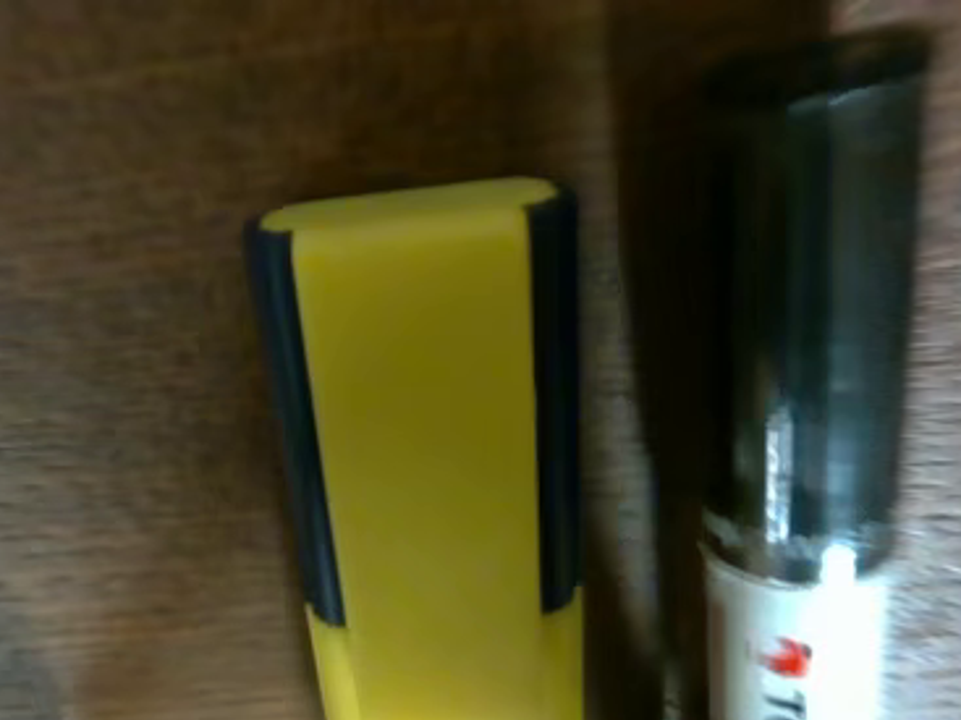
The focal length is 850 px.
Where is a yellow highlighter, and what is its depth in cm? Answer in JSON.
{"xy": [415, 278], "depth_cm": 5.8}
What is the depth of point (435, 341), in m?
0.06
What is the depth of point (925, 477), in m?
0.08
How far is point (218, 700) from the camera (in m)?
0.10
